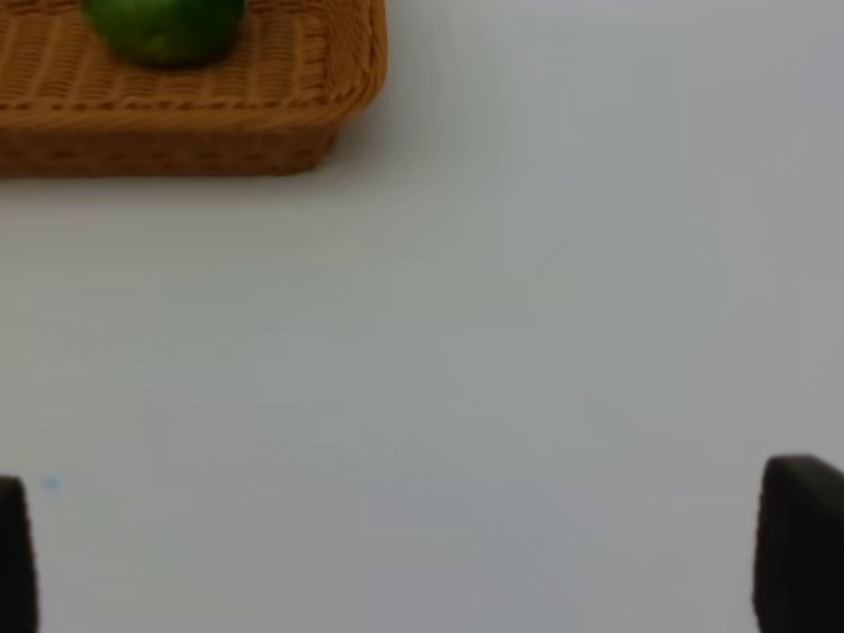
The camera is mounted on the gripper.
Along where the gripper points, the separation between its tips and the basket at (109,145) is 41.0 centimetres.
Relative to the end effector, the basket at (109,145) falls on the left.
